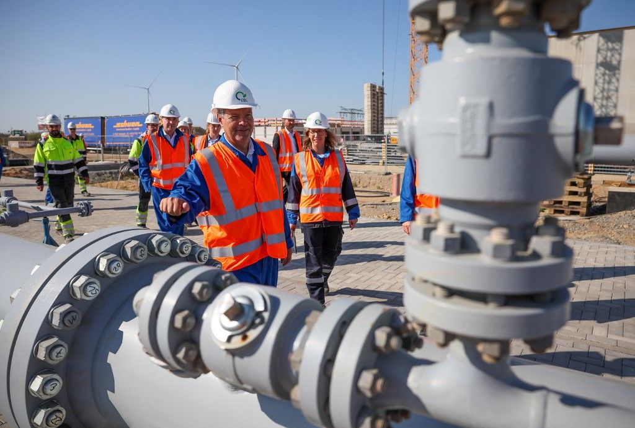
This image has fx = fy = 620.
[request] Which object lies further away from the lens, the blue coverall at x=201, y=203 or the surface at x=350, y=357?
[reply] blue coverall at x=201, y=203
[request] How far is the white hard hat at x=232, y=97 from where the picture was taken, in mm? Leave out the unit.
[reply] 3794
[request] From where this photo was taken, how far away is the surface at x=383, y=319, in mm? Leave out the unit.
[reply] 2199
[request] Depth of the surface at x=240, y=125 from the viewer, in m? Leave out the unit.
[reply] 3.85
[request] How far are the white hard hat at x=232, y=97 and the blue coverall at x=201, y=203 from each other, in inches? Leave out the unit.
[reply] 27
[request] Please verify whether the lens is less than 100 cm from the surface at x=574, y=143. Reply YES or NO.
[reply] NO
